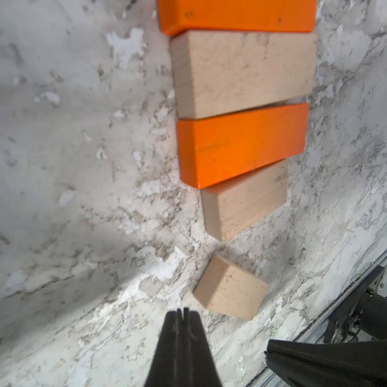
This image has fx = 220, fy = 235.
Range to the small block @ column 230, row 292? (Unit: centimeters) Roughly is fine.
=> 14
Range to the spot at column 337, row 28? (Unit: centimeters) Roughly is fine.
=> 16
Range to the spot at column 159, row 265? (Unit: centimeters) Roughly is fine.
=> 12
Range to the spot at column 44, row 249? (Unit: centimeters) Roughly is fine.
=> 8
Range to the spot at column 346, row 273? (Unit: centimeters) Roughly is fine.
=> 34
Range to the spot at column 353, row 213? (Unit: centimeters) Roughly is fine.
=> 28
